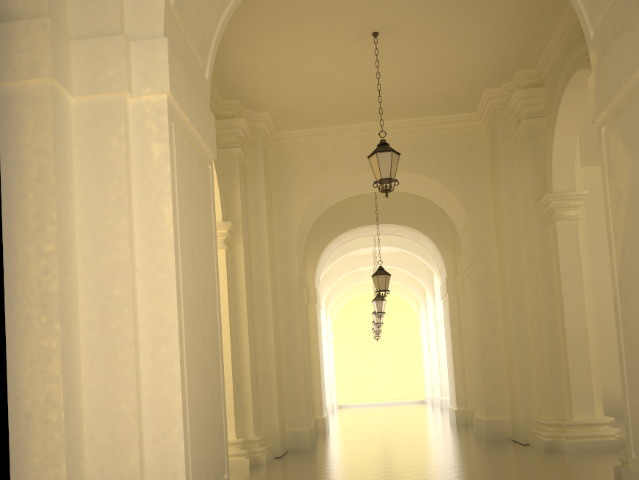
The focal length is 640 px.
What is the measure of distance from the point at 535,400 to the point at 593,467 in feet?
10.7

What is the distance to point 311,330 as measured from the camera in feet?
57.6

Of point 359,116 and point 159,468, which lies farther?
point 359,116

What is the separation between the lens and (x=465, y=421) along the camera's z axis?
1663 centimetres

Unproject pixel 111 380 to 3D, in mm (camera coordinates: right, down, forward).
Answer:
(-1502, 1005, 4511)

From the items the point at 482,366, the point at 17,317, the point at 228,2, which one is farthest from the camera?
the point at 482,366

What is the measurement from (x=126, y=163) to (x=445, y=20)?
682 centimetres

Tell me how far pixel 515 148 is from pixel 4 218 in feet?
32.8

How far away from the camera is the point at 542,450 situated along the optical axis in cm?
1036

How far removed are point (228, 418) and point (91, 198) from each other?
679cm

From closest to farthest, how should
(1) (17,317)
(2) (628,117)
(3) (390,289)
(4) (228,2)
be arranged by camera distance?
(1) (17,317)
(2) (628,117)
(4) (228,2)
(3) (390,289)

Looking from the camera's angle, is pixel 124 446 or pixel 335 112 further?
pixel 335 112

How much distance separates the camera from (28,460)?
414 centimetres

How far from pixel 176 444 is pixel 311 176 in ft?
31.9

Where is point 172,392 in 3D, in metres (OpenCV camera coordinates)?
(-1.08, 1.10, 4.56)

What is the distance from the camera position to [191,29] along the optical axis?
19.3 ft

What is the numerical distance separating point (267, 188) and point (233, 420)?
15.6 ft

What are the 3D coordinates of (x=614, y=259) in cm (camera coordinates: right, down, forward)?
(262, 18, 579)

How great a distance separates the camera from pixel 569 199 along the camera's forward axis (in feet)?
36.0

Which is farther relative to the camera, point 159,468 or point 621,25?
point 621,25

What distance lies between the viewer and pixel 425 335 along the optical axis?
3361 cm

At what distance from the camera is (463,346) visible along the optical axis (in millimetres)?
17040

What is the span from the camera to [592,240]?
17.5 m
